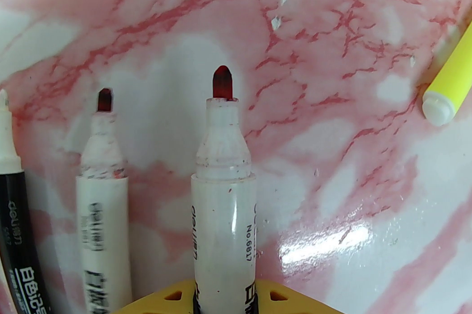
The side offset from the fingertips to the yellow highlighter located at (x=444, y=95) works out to 0.087 m right.
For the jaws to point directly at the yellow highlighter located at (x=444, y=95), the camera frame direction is up.
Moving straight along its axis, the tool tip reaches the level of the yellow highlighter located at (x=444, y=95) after 0.022 m.
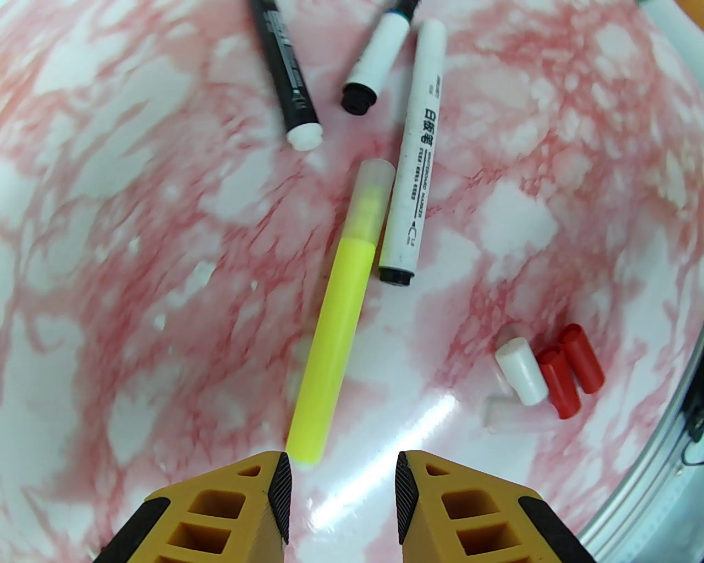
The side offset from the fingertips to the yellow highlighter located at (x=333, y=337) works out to 0.004 m right.
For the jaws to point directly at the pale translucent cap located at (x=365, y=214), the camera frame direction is up.
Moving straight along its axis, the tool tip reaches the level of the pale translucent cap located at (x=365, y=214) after 0.082 m.
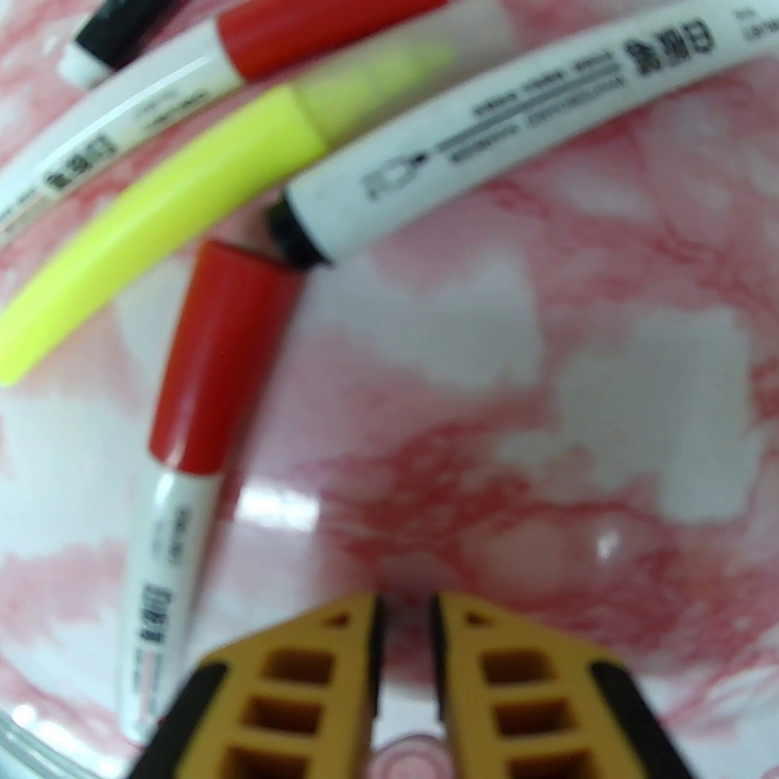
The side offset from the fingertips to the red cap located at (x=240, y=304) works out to 0.029 m left.
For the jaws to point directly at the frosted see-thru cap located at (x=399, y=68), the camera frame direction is up.
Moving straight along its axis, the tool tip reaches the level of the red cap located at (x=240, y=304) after 0.014 m.
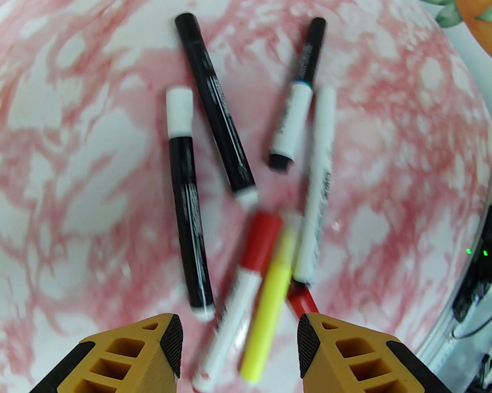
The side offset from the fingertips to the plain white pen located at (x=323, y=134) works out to 0.068 m right.
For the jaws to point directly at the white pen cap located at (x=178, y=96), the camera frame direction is up.
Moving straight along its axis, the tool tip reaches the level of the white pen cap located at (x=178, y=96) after 0.100 m.
